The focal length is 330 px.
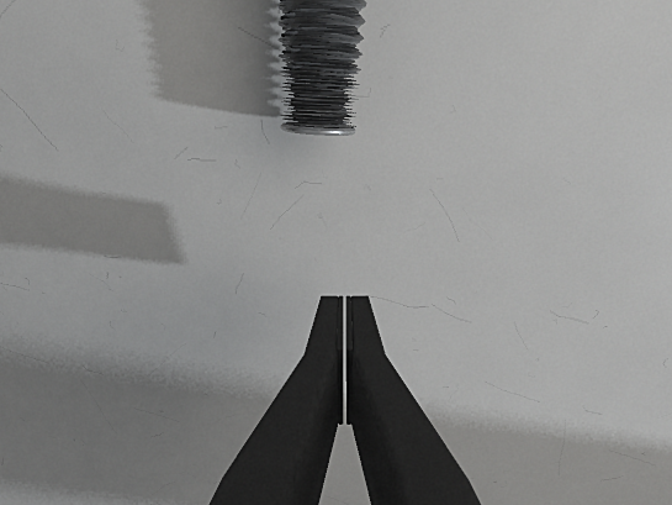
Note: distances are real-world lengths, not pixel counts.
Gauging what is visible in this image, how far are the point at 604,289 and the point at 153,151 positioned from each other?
163 mm

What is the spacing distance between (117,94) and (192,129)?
25 millimetres

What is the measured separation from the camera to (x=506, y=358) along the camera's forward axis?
131mm

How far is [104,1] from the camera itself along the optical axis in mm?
95

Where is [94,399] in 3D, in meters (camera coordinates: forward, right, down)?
(0.166, -0.122, 0.074)

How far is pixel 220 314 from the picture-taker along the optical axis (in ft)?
0.447

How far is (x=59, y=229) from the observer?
0.127 m

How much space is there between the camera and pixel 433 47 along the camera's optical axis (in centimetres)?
9.1

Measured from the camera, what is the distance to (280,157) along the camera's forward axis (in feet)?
0.353

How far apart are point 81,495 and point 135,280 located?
0.578 ft

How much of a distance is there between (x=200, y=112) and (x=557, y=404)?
0.178 meters

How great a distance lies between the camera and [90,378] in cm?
16.0

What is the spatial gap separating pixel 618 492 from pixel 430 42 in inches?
8.47

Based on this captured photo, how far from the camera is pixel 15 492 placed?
211mm

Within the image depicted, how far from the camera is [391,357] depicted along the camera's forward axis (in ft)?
0.447

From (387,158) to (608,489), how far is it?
191mm

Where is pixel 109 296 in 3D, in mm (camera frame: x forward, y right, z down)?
(138, -95, 19)

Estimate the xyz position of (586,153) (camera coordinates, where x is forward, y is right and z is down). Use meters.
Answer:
(0.098, 0.075, -0.029)
